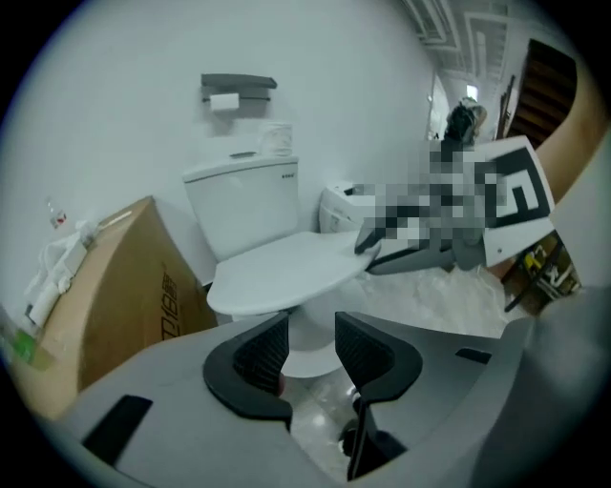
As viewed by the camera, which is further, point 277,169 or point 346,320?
point 277,169

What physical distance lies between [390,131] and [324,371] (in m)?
1.73

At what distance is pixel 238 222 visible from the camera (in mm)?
433

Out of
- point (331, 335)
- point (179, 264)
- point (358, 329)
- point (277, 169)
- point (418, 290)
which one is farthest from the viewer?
point (418, 290)

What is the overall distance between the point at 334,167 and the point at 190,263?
1057 millimetres

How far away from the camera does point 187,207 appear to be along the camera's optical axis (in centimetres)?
51.9

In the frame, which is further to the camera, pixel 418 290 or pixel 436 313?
pixel 418 290

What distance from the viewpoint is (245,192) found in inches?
15.79

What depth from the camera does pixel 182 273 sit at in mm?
512

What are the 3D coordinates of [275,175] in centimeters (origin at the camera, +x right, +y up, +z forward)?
(-10.8, 21.5, 43.1)

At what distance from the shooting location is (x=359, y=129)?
0.85 meters

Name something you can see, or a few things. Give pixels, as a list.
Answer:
- lid [286, 272]

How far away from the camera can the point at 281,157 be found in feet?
1.34

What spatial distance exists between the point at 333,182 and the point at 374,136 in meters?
0.58

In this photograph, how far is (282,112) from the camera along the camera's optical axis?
1.777ft

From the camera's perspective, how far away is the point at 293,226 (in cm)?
58.2

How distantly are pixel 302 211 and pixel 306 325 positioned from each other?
0.75m

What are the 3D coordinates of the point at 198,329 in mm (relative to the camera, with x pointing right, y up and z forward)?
(-395, -309, 392)
